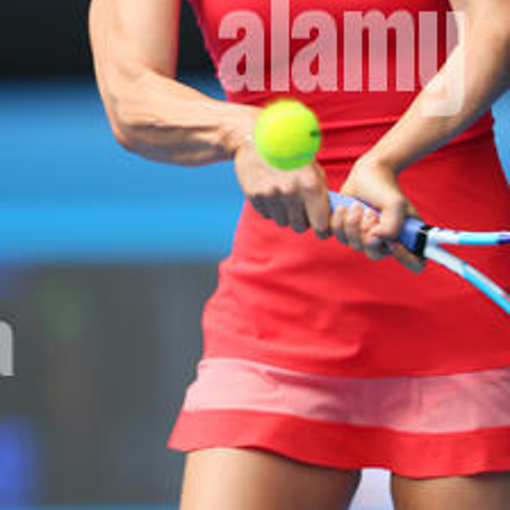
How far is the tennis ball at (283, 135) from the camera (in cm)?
482.4
